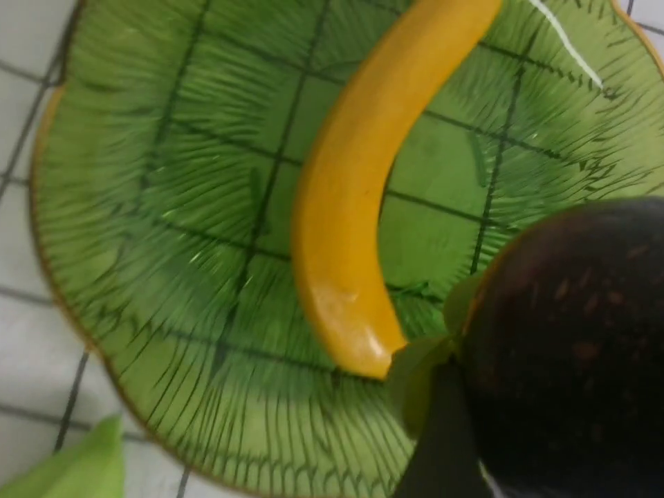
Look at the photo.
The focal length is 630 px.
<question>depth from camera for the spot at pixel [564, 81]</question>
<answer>about 28.2cm</answer>
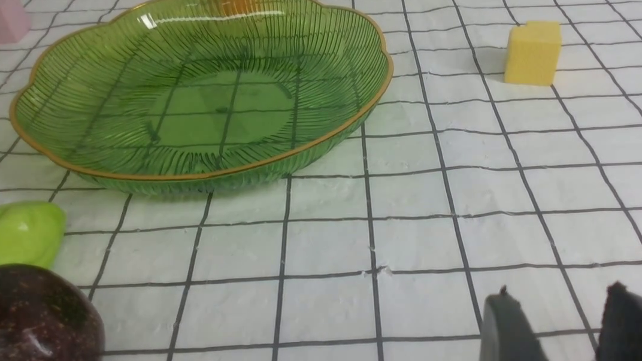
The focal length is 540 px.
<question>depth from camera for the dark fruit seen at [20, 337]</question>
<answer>about 19.9cm</answer>
